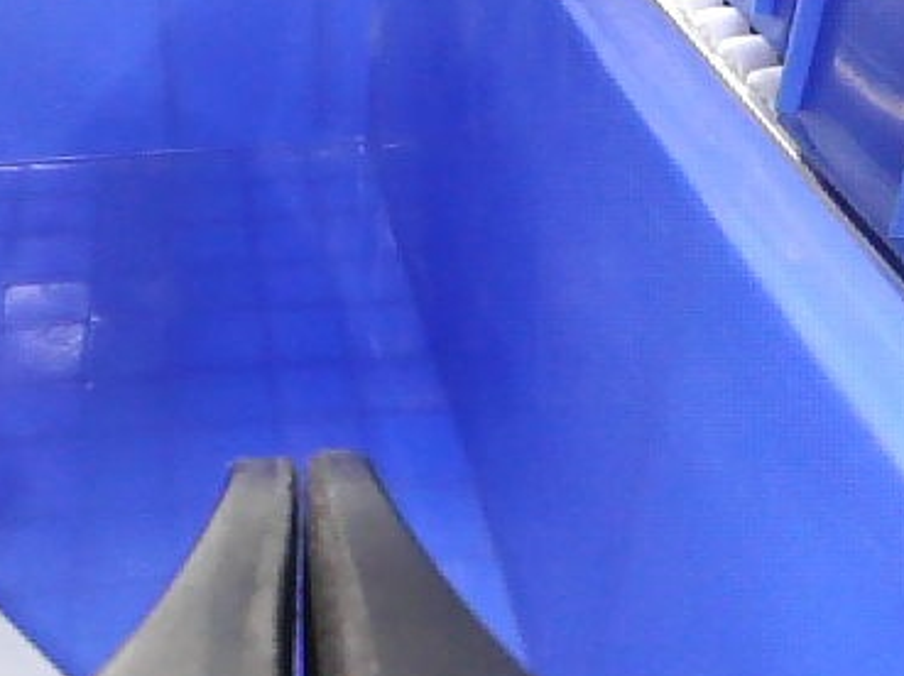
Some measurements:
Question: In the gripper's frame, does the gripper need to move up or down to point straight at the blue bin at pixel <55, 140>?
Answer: Down.

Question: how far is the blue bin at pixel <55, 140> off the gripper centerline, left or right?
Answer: Left by 0.101 metres.

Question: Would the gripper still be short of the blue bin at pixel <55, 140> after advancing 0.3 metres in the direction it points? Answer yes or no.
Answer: Yes.

